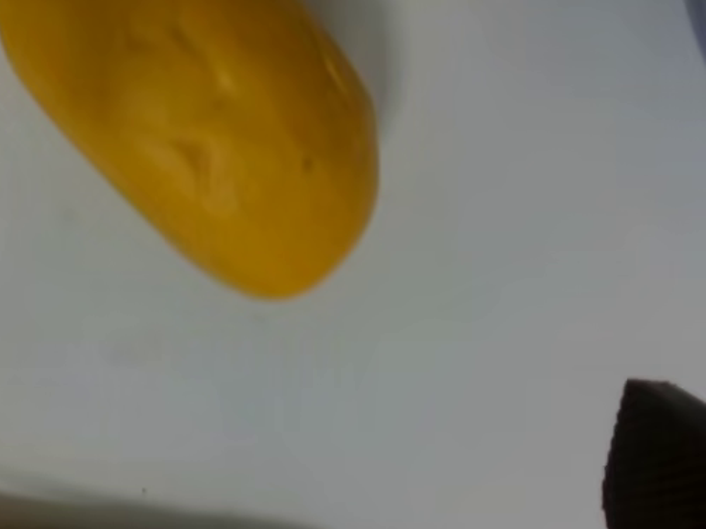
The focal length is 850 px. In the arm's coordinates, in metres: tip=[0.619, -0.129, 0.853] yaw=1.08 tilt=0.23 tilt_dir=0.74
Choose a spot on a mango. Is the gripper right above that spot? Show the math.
Mango: at (152, 30)
Where the gripper would land: (207, 251)
Error right in the picture ≈ -0.008 m
Error up in the picture ≈ 0.045 m
Picture right, in the arm's axes = (cos(yaw), sin(yaw)) = (cos(1.08), sin(1.08)) = (0.471, 0.882)
Picture up, in the arm's axes = (-sin(yaw), cos(yaw)) = (-0.882, 0.471)
Move = error right × picture right + error up × picture up = -0.008 × (0.471, 0.882) + 0.045 × (-0.882, 0.471) = (-0.043, 0.014) m
Target = tip + move = (0.619, -0.129) + (-0.043, 0.014) = (0.576, -0.115) m
Length of the move = √((-0.043)² + 0.014²) = 0.045 m
Lined up (within 0.02 m)? 0.045 ≥ 0.02, so no
